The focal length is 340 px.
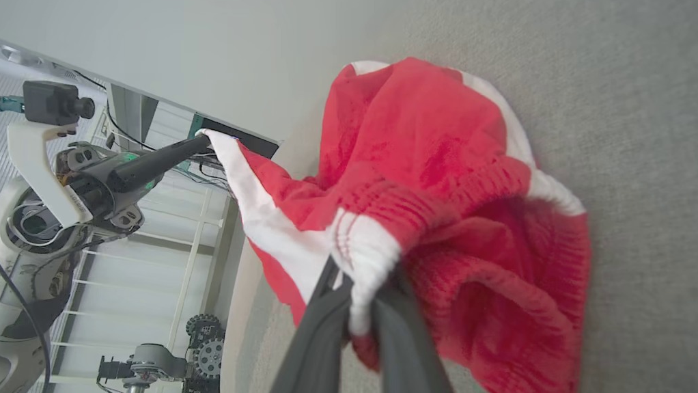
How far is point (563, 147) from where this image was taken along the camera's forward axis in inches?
5.38

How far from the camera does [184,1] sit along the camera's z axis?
0.667 m

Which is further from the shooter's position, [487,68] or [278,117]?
[278,117]

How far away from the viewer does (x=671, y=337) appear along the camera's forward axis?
9.0 centimetres

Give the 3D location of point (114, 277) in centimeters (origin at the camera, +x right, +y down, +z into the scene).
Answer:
(-135.9, 46.8, 193.9)

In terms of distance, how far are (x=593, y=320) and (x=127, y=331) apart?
2.397m

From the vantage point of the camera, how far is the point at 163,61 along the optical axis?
2.647 feet

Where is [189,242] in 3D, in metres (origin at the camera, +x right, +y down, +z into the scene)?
(-1.021, 0.296, 2.165)

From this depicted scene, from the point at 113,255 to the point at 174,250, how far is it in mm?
321

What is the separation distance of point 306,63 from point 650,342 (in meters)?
0.803

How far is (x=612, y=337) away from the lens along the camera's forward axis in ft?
0.335

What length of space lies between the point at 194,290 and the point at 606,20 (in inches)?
93.13

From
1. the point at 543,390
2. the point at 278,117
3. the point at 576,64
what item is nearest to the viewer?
the point at 543,390

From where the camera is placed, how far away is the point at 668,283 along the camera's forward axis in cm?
9.4

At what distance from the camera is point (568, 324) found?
105mm

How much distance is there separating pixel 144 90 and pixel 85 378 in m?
1.823

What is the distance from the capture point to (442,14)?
0.270m

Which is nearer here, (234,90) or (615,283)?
(615,283)

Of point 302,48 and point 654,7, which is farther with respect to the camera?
point 302,48

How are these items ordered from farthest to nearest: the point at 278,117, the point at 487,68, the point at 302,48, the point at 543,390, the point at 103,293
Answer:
the point at 103,293 → the point at 278,117 → the point at 302,48 → the point at 487,68 → the point at 543,390

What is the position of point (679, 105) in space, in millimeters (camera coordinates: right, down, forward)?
(109, -30, 105)

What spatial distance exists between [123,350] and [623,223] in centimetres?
242.7

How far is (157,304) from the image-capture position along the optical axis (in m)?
2.020
